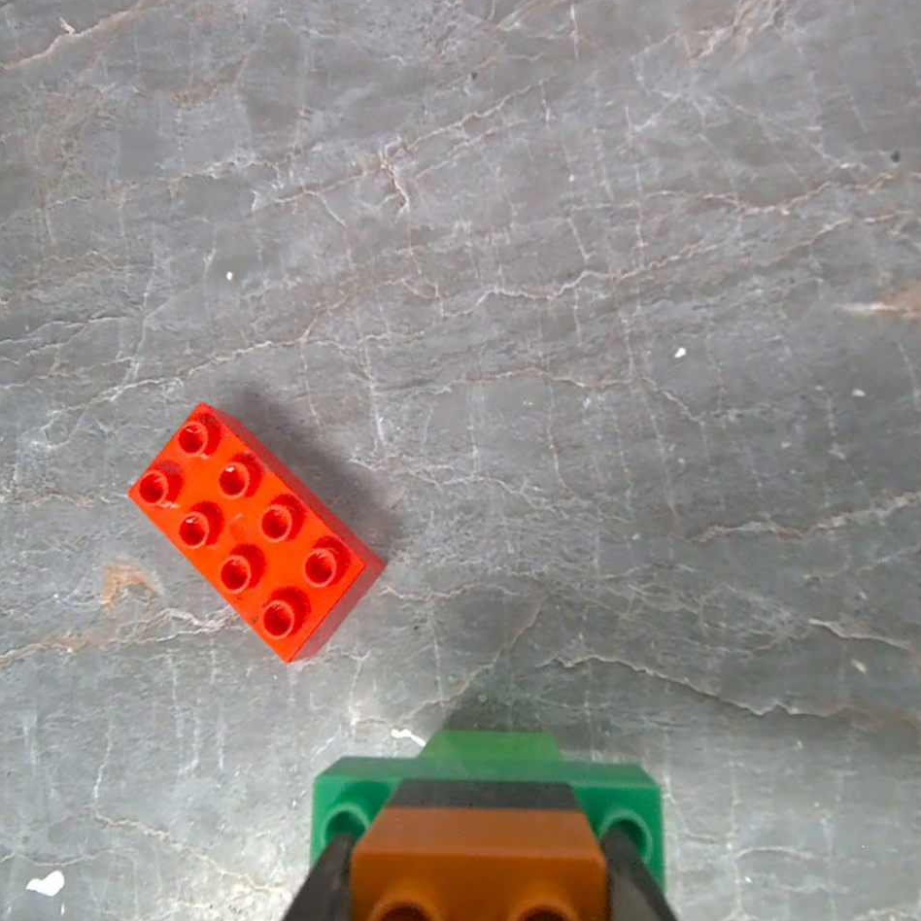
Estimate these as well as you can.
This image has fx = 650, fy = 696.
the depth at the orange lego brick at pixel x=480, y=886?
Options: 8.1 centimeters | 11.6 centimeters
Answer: 8.1 centimeters
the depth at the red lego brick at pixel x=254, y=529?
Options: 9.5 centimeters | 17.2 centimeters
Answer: 17.2 centimeters
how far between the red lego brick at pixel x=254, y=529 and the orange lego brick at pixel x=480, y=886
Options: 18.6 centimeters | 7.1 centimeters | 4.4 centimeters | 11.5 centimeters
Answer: 11.5 centimeters
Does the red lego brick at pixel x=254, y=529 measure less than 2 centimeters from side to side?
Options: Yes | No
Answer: No
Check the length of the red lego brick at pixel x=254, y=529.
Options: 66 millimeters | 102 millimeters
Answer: 66 millimeters
